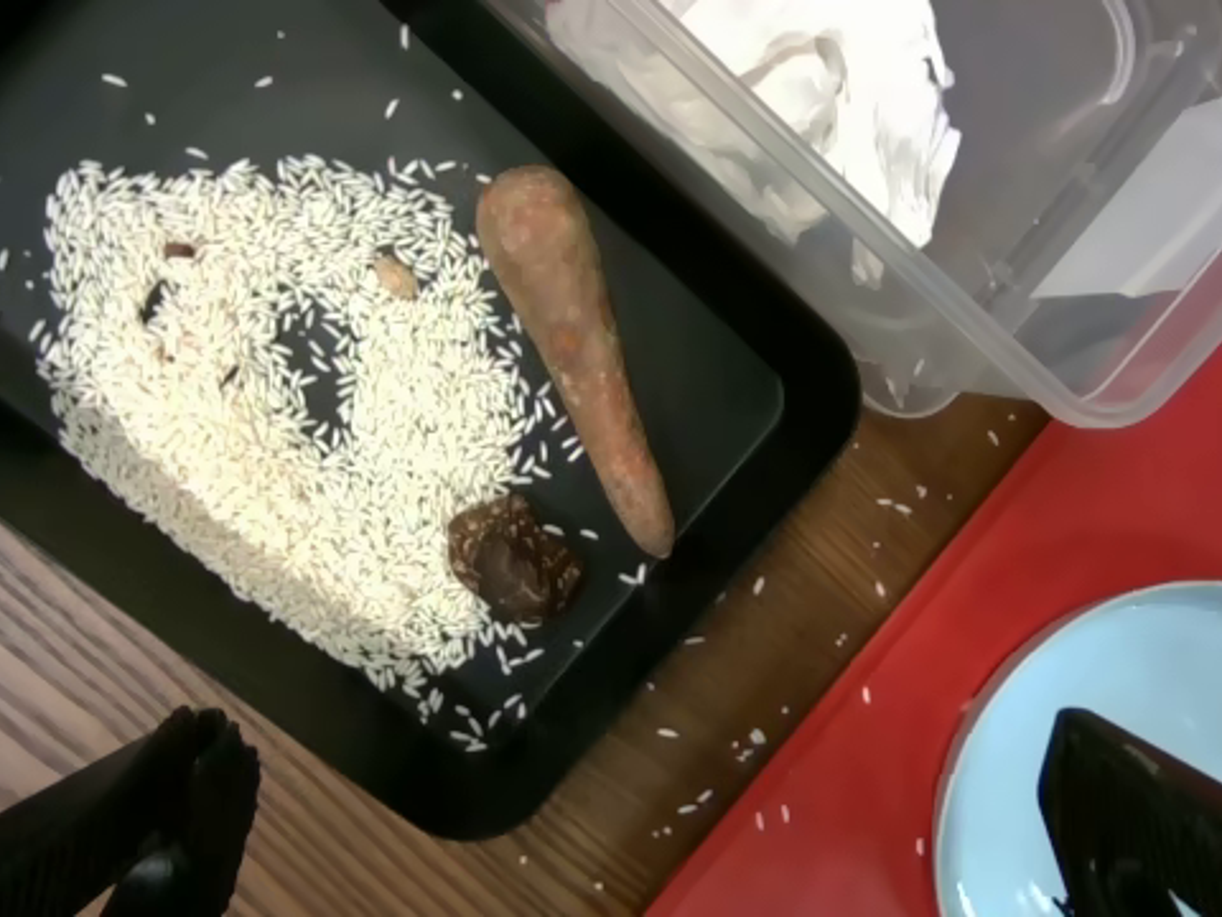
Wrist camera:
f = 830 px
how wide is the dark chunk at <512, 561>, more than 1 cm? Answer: yep
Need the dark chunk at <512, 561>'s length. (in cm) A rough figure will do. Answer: Around 4 cm long.
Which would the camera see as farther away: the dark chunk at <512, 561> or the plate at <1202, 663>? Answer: The plate is the farther one.
